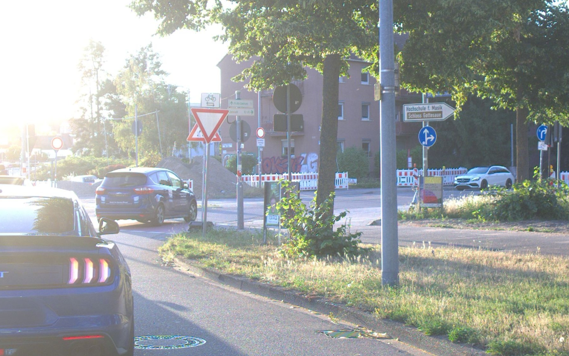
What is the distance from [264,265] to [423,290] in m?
4.20

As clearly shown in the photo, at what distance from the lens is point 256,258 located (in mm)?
17296

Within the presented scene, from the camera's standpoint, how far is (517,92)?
29.6 metres

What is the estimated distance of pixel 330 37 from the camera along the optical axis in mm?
14525

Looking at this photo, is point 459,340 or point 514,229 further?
point 514,229

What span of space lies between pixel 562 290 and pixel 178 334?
438cm

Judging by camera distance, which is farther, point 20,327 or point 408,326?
point 408,326

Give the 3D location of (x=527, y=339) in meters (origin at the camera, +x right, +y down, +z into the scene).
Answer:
(1.94, 1.29, 8.74)

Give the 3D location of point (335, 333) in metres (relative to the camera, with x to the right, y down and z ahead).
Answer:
(0.48, 1.44, 10.23)

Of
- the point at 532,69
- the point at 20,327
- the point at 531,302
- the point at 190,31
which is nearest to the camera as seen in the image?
the point at 20,327

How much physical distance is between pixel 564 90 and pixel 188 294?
1561cm

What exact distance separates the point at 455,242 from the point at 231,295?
27.8 ft

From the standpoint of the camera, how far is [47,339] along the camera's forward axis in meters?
6.87

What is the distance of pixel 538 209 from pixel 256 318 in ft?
58.2

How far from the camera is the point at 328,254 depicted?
17.6m

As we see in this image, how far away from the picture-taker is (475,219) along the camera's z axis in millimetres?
28659

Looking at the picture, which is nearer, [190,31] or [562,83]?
[190,31]

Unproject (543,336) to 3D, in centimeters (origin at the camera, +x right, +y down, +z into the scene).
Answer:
(207, 126, 875)

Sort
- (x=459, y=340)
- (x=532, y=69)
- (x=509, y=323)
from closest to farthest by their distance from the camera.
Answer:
(x=459, y=340) < (x=509, y=323) < (x=532, y=69)

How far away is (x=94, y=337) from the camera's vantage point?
7012mm

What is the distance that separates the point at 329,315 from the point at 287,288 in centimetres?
155

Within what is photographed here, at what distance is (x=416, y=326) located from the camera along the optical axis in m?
9.73

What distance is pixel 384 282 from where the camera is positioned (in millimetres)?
13066
